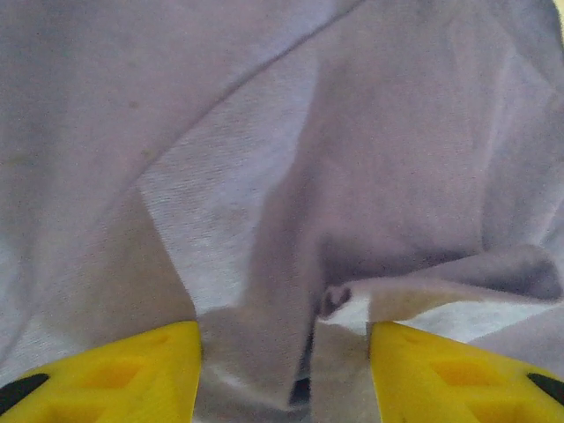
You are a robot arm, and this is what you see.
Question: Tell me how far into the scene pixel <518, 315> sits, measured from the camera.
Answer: 9.7 cm

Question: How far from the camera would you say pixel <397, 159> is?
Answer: 10.2 cm

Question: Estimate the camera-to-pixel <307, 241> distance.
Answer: 10.3 cm

